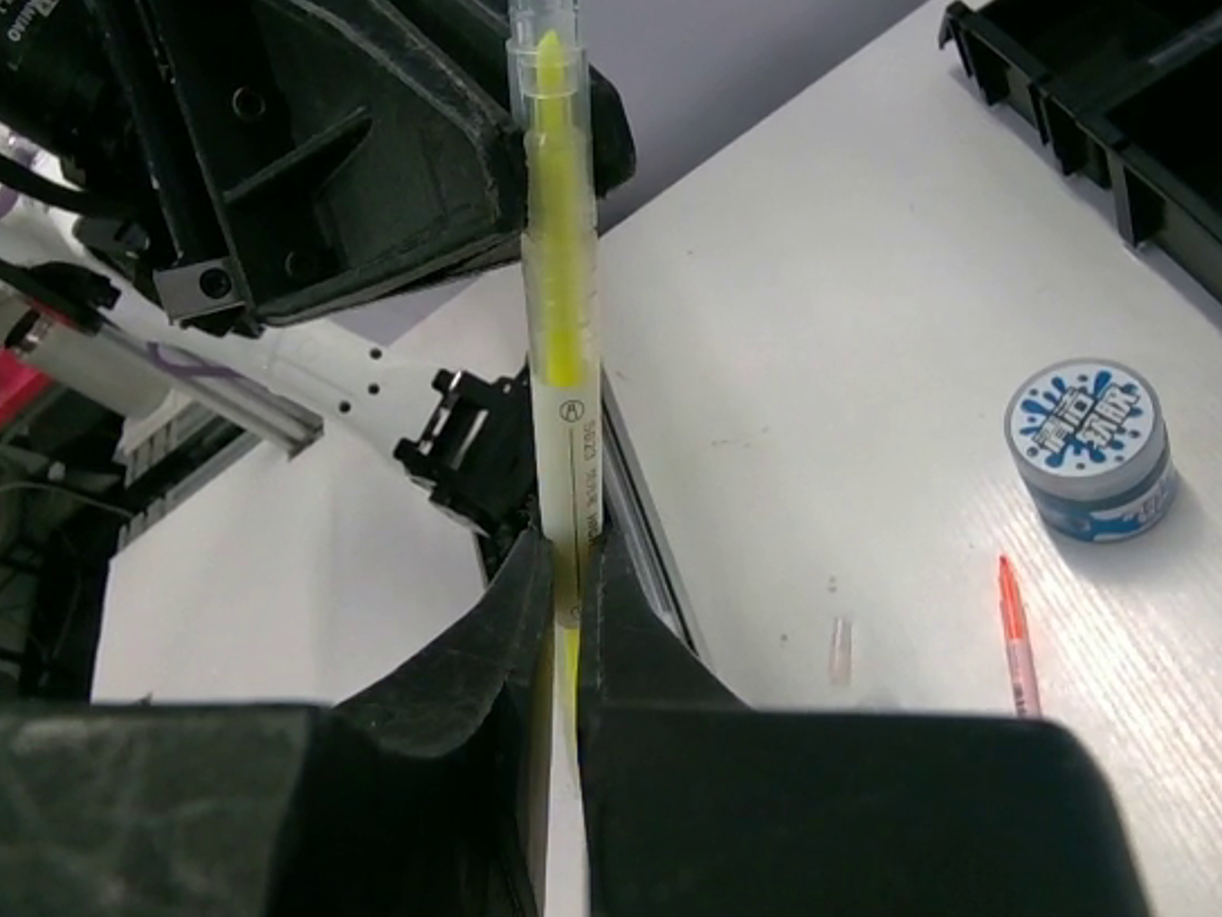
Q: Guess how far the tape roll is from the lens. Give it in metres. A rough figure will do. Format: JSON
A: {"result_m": 0.38}
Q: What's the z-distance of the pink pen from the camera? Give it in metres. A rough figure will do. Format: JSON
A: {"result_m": 0.43}
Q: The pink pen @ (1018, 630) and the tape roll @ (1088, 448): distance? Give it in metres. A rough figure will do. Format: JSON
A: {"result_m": 0.10}
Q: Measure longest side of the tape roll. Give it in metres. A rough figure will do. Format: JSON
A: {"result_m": 0.09}
